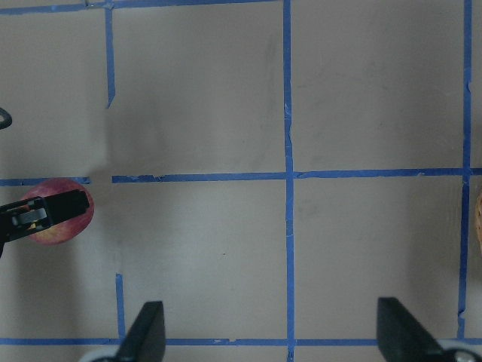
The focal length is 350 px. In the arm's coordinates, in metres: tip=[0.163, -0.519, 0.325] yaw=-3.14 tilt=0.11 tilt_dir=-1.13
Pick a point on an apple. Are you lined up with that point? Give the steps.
Apple: at (61, 233)
Going straight down, the gripper lands at: (263, 220)
Error right in the image ≈ -0.234 m
Error up in the image ≈ -0.001 m
Image right, in the arm's axes = (cos(yaw), sin(yaw)) = (cos(-3.14), sin(-3.14)) = (-1.000, -0.002)
Image up, in the arm's axes = (-sin(yaw), cos(yaw)) = (0.002, -1.000)
Move = error right · image right + error up · image up = -0.234 · (-1.000, -0.002) + (-0.001) · (0.002, -1.000) = (0.234, 0.001) m
Target = tip + move = (0.163, -0.519) + (0.234, 0.001) = (0.397, -0.518) m
Length of the move = √(0.234² + 0.001²) = 0.234 m
Lined up (within 0.02 m)? 0.234 ≥ 0.02, so no
